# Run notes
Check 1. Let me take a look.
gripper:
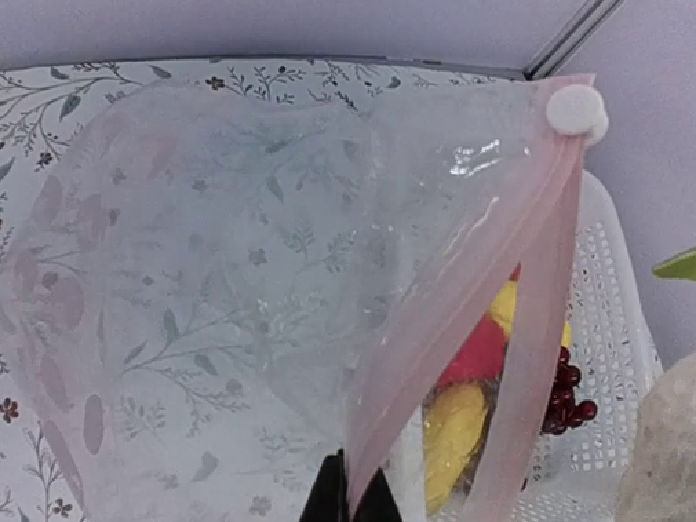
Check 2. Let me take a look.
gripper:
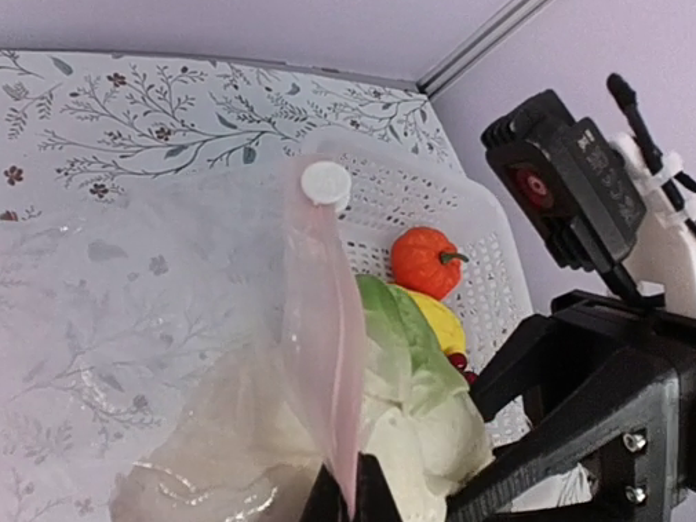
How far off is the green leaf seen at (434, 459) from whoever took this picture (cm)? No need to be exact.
12 cm
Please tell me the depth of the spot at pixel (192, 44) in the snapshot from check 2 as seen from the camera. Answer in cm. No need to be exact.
47 cm
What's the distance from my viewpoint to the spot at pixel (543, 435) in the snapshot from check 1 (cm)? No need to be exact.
42 cm
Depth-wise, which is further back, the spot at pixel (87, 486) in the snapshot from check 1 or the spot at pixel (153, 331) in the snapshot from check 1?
The spot at pixel (153, 331) in the snapshot from check 1
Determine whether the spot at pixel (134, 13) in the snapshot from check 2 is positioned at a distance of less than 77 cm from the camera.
Yes
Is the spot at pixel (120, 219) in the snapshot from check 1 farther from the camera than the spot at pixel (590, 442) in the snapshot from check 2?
Yes
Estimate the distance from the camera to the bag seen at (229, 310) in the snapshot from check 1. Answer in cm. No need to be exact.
37 cm
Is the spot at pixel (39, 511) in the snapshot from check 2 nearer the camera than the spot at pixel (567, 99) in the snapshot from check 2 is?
Yes
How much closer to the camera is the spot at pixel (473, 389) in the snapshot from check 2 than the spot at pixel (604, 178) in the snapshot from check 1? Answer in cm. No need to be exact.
49 cm
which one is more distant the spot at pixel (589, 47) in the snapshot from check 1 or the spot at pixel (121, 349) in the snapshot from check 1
The spot at pixel (589, 47) in the snapshot from check 1
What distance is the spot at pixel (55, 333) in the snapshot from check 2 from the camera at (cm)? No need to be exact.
29 cm
